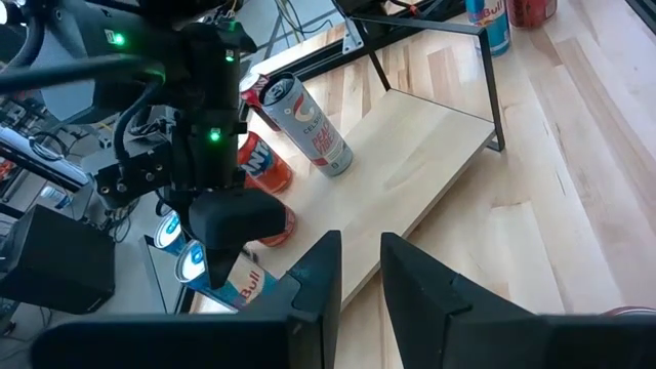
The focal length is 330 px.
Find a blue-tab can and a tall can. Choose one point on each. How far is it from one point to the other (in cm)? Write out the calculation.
Blue-tab can: pixel (251, 282), depth ≈ 32.8 cm
Tall can: pixel (290, 107), depth ≈ 39.7 cm
Difference in the image plane ≈ 19.2 cm
Depth difference = 39.7 - 32.8 = 6.9 cm
Straight-line distance = sqrt(difference in the image plane^2 + depth difference^2) = sqrt(19.2^2 + 6.9^2) = 20.4 cm
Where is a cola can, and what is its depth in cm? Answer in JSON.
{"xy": [253, 82], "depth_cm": 62.6}
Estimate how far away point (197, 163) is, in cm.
25.7
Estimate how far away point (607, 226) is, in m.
0.332
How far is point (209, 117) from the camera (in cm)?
25.1
